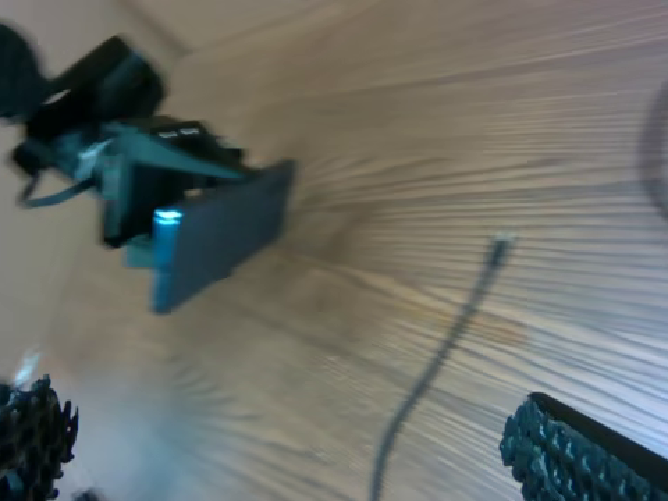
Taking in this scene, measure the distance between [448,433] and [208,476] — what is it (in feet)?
0.85

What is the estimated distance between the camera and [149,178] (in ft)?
1.06

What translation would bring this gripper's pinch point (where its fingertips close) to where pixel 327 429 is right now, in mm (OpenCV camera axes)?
(1, 116, 287)

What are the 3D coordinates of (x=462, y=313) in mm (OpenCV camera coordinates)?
(97, 48, 350)

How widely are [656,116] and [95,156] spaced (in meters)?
0.40

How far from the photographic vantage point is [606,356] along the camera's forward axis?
0.936ft

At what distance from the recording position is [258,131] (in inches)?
25.09

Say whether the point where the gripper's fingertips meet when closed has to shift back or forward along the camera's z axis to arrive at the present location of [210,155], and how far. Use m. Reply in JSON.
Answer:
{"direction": "forward", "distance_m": 0.214}

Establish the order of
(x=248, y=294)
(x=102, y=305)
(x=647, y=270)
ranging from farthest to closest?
(x=102, y=305), (x=248, y=294), (x=647, y=270)

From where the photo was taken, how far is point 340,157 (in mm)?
505

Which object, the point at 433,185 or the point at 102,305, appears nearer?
the point at 433,185

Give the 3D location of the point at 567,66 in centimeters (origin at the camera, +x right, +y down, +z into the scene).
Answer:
(18.8, -15.0, 37.8)

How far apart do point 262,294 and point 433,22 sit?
0.35m

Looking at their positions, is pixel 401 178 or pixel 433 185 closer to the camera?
pixel 433 185

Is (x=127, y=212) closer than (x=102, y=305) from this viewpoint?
Yes

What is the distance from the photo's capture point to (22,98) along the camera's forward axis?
31.1 cm

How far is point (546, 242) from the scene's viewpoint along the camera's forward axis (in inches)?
13.12

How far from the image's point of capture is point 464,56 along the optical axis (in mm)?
451

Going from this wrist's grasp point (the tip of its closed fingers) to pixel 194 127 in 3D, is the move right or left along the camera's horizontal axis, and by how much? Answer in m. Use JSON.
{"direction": "left", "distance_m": 0.097}

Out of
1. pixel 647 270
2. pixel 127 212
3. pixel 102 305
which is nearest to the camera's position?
pixel 647 270

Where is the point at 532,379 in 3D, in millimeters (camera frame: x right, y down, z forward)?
(129, 84, 304)

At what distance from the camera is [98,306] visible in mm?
742

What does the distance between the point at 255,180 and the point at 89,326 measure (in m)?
0.59

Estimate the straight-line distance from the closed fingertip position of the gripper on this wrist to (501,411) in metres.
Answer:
0.25

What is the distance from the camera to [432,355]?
35.2 cm

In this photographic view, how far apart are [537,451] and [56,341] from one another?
909mm

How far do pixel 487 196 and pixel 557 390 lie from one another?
0.16 m
